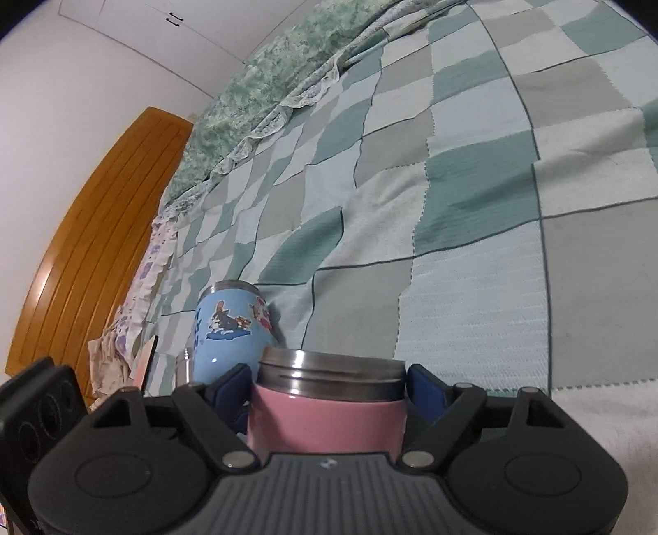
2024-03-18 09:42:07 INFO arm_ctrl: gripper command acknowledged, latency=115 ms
<question>Distance of pixel (247, 334) from camera < 8 inches? (Y/N)</question>
<answer>N</answer>
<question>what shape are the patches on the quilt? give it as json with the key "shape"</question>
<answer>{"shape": "rectangular"}</answer>
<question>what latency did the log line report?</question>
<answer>the reported latency was 115 ms.</answer>
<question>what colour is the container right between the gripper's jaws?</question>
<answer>it's pink with a silver metal rim.</answer>
<question>For this image, determine the depth of pixel (157, 240). Measure in inches. Number only.</question>
<answer>40.4</answer>
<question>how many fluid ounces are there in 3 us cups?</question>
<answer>there are 24 us fluid ounces in 3 us cups.</answer>
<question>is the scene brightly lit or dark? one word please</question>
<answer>bright</answer>
<question>Distance of the blue cartoon cup at (232, 325) relative to pixel (154, 403)? Measure in inches. Number only.</question>
<answer>7.1</answer>
<question>Quick one: depth of the blue cartoon cup at (232, 325)? Measure in inches. Number only.</question>
<answer>10.1</answer>
